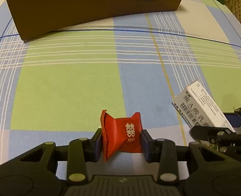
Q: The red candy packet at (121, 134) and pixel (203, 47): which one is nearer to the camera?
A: The red candy packet at (121, 134) is the nearer one.
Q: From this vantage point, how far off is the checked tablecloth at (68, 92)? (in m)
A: Roughly 0.192 m from the viewpoint.
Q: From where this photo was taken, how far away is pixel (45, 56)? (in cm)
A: 21.1 cm from the camera.
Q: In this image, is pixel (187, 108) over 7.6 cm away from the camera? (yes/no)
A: Yes.
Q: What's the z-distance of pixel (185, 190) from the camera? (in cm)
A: About 5.0 cm.
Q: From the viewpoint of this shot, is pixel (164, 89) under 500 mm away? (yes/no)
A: Yes.
